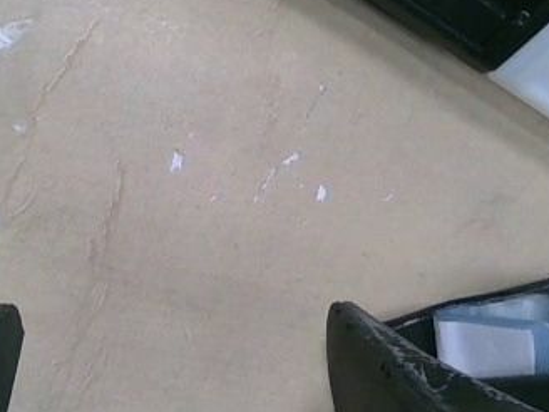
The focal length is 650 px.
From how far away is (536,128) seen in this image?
1.202ft

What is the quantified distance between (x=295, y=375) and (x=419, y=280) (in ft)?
0.263

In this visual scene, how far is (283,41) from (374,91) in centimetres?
5.2

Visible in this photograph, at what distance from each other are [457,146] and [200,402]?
180 millimetres

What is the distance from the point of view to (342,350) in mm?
134

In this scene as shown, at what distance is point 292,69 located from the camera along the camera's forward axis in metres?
0.295

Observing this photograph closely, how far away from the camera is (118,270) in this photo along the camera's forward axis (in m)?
0.257

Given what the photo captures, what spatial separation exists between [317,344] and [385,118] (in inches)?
4.40

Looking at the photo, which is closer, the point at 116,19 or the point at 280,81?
the point at 116,19

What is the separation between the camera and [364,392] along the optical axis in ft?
0.384

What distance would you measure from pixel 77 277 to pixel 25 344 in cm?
3.2

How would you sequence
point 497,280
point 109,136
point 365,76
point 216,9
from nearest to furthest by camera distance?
point 109,136 → point 216,9 → point 365,76 → point 497,280

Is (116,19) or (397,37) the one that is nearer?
(116,19)

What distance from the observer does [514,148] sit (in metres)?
0.359

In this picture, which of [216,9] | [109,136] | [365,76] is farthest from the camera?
[365,76]

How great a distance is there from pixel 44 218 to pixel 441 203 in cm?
19.4

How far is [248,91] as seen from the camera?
0.934 ft

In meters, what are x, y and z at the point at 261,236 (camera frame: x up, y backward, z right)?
(-0.014, -0.288, -0.006)

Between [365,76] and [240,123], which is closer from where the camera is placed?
[240,123]

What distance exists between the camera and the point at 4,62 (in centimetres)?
23.6

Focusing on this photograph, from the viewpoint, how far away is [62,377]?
9.71 inches

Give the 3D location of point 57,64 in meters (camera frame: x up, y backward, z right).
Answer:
(0.055, -0.246, -0.084)

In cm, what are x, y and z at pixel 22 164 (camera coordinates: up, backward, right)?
(1.6, -23.9, -9.6)
